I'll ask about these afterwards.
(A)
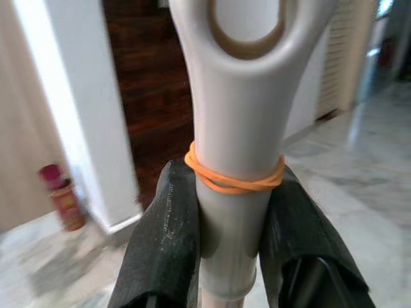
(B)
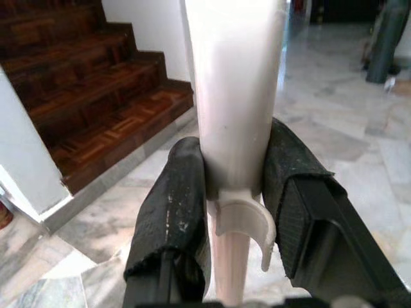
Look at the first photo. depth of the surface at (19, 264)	40.8 inches
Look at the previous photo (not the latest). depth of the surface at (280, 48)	2.6 inches
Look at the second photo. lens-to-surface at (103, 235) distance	40.5 inches
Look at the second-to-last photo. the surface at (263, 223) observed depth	2.9 inches
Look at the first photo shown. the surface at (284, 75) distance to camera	2.7 inches
